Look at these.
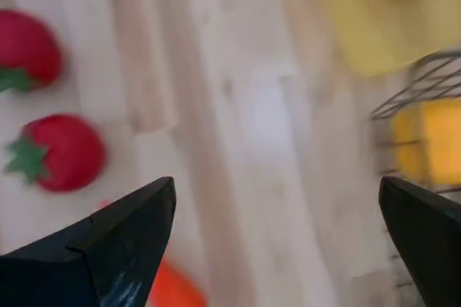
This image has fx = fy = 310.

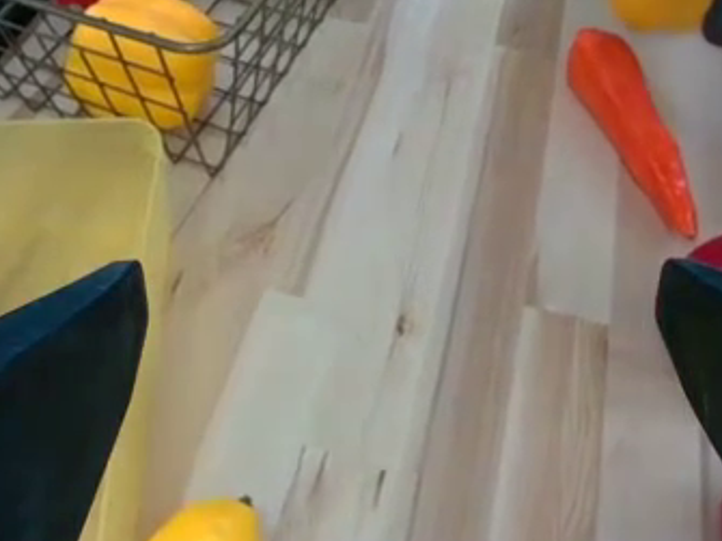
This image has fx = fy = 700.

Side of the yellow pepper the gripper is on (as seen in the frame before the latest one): left
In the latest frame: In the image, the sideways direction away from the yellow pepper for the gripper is right.
